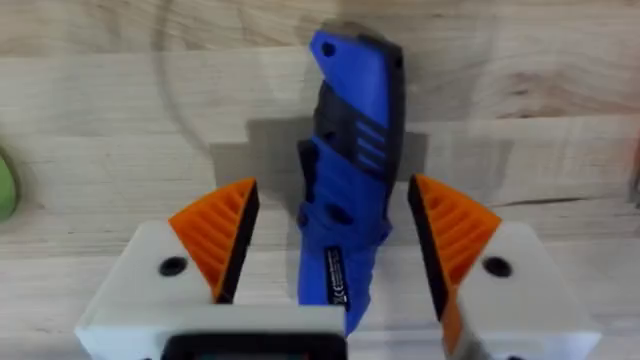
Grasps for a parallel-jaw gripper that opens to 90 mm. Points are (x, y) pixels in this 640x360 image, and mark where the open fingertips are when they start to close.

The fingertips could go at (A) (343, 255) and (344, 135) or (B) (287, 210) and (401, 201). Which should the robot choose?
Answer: B

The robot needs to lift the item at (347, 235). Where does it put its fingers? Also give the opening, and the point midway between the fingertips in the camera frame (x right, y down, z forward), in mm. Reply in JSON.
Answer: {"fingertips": [[280, 184], [406, 186]], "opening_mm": 76, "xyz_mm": [12, 6, 220]}

